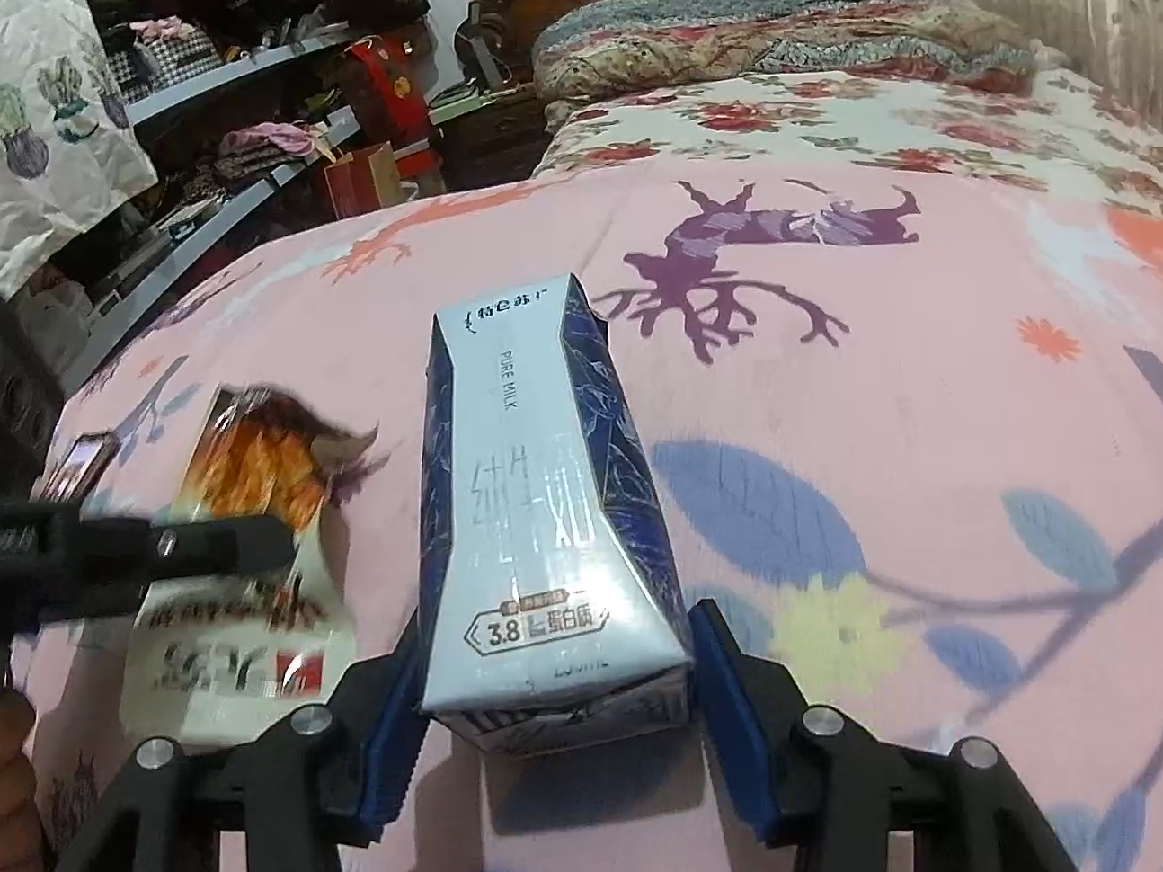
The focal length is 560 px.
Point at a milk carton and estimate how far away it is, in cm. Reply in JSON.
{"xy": [540, 501], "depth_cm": 10.3}
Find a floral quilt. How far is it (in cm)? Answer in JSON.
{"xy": [837, 123], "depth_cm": 65.0}
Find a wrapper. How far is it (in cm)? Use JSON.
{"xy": [244, 671], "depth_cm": 13.6}
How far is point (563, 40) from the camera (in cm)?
136.9
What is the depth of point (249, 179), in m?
1.18
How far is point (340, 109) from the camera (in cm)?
157.6
